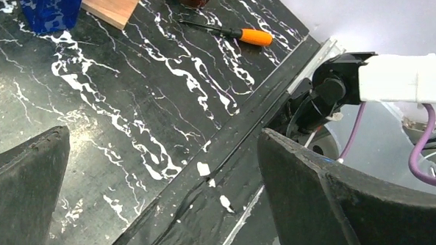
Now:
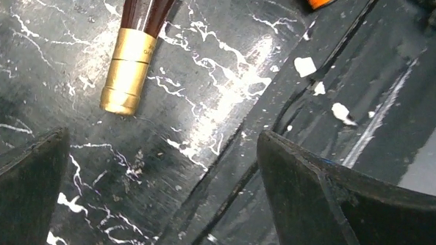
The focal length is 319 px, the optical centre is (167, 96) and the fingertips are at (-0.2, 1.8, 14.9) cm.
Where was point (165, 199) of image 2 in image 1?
out of view
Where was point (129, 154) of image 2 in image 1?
[72, 200]
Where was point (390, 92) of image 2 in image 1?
[255, 194]
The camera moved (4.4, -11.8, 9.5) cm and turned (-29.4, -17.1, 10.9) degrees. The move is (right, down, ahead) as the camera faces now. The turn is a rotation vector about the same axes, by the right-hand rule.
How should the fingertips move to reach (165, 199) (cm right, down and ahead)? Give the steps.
Match in image 1: out of view, so can't triangulate
Depth ≈ 28.1 cm
Right of the camera = (x − centre x) × depth / focal length = (165 − 167) × 28.1 / 319 = -0.2 cm
Down from the camera = (y − centre y) × depth / focal length = (199 − 96) × 28.1 / 319 = 9.1 cm
Offset = (right, down, depth) − fingertips = (-0.2, 9.1, 28.1) − (-0.2, 1.8, 14.9) = (0.0, 7.3, 13.2) cm
If I closed now, would that point be between the fingertips? no
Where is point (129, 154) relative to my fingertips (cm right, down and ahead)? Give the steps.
Match in image 1: (72, 200)
Lens distortion: small
Without the rotation = (72, 200) rotated by (29.4, 17.1, -10.9) degrees = (177, 37)
Shift in y = 37 − 154 = -117 px
Pixels from centre = 37 − 96 = -59 px
Depth = (focal length × move down − pixels from centre × move ahead) / shift = (319 × (-11.8) − (-59) × 9.5) / (-117) = (-3764.2 − (-560.5)) / (-117) = -3203.7 / (-117) = 27.4 cm
Right of the camera = (x − centre x) × depth / focal length = (129 − 167) × 27.4 / 319 = -3.3 cm
Down from the camera = (y − centre y) × depth / focal length = (154 − 96) × 27.4 / 319 = 5.0 cm
Offset = (right, down, depth) − fingertips = (-3.3, 5.0, 27.4) − (-0.2, 1.8, 14.9) = (-3.1, 3.2, 12.5) cm
If I closed now, would that point be between the fingertips? no
